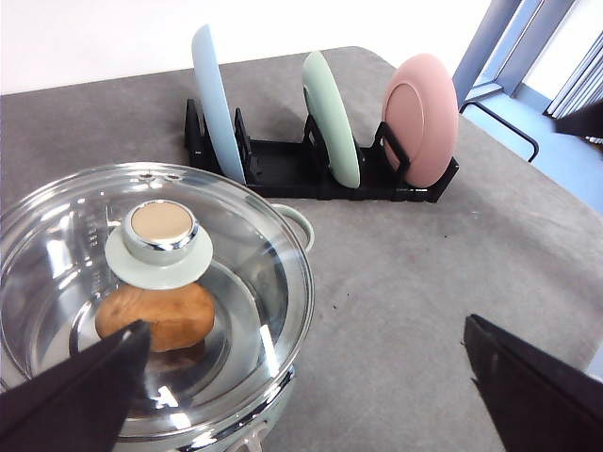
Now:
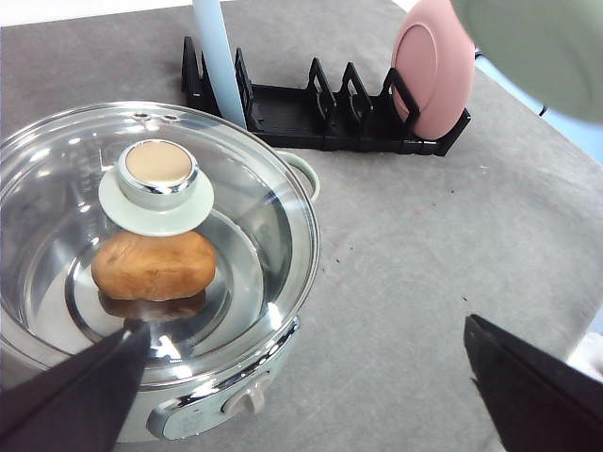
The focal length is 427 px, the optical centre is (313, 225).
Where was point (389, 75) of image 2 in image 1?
[380, 129]
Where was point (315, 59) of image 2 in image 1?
[309, 116]
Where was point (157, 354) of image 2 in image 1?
[157, 405]
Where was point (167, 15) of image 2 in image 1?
[171, 78]
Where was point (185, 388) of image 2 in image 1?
[184, 438]
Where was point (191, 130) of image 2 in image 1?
[192, 187]
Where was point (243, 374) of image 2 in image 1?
[240, 424]
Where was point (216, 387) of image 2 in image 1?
[214, 437]
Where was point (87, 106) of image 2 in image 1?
[95, 168]
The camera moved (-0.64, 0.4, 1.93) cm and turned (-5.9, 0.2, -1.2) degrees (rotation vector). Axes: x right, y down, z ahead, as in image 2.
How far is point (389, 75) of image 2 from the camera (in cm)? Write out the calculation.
Match in image 1: (380, 129)
Lens distortion: small
Without the rotation = (380, 129) rotated by (5.9, -0.2, 1.2) degrees = (383, 83)
Shift in y = 83 - 75 = 8 px, too small to triangulate
Estimated depth ≈ 68.1 cm
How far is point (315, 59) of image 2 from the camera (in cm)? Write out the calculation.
Match in image 1: (309, 116)
Lens distortion: small
Without the rotation = (309, 116) rotated by (5.9, -0.2, 1.2) degrees = (310, 68)
Shift in y = 68 - 59 = 9 px, too small to triangulate
Estimated depth ≈ 62.4 cm
